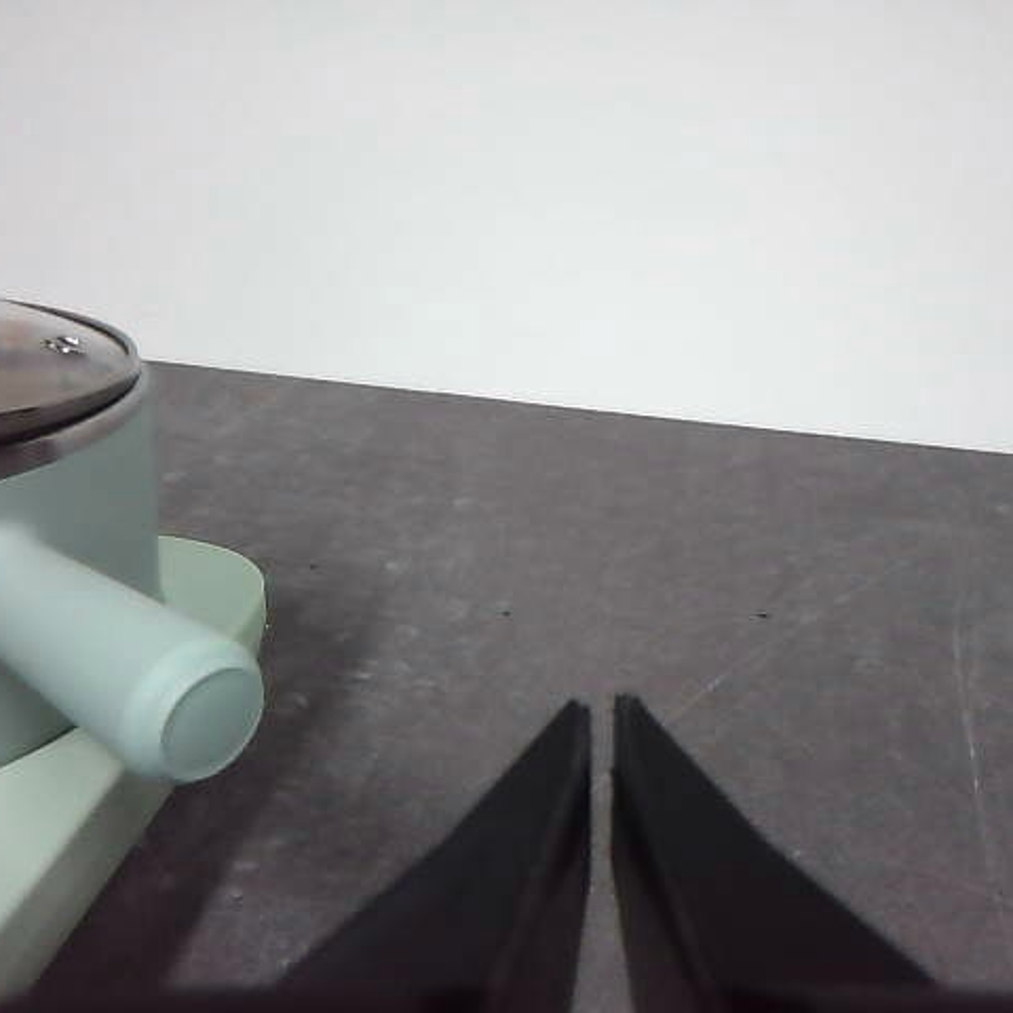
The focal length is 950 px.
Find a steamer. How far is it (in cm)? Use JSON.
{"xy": [1, 570], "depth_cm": 22.2}
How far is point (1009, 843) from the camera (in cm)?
34.1
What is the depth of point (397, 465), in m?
0.607
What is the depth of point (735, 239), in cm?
69.0
